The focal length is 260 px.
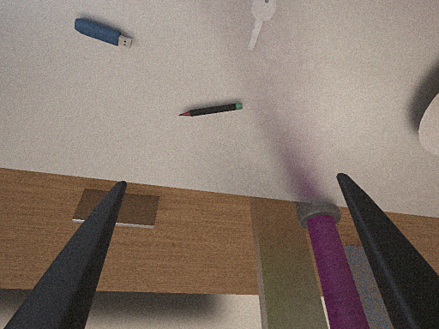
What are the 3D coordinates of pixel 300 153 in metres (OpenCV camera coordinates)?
(0.132, -0.018, 0.412)

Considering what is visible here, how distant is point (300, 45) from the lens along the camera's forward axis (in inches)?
10.82

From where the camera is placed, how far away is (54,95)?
1.079 ft

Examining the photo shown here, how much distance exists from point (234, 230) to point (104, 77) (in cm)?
240.1

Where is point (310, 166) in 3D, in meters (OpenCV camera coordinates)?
(0.158, 0.003, 0.438)

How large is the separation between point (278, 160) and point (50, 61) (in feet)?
1.092

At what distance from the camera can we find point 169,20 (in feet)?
0.846

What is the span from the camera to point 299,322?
1.493m

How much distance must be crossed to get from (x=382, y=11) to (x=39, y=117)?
1.403ft

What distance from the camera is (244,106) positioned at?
340 millimetres

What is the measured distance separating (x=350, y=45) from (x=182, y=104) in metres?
0.211

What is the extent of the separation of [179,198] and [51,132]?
1.787m

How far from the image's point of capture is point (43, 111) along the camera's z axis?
349 mm

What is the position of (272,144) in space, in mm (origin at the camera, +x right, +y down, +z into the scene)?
(82, -32, 395)

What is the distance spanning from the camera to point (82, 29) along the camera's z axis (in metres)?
0.256

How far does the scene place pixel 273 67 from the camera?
297 millimetres

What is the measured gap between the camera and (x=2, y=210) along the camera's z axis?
2.234m
